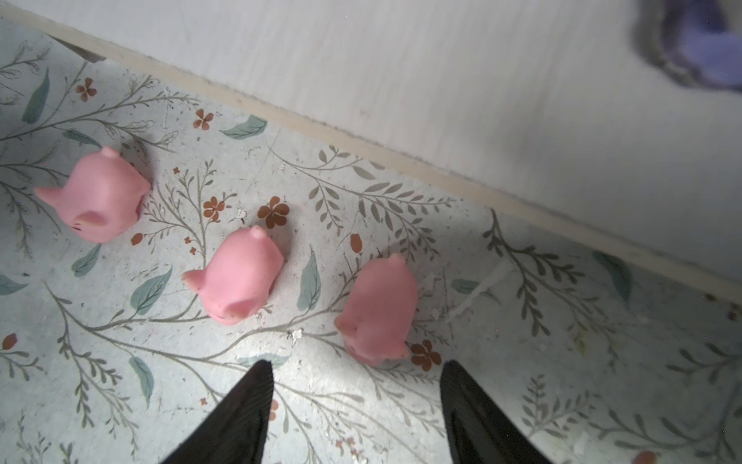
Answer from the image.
> fingers to the small pink plastic pig at (96, 202) how far
Tell me briefly.
The gap is 148 mm.
> Please report the left/right offset of the pink pig figurine at (375, 321) from the gripper. Tell me briefly.
About 8 mm right.
> Give me the depth of the pink pig figurine at (375, 321). Tell me briefly.
It's about 108 mm away.
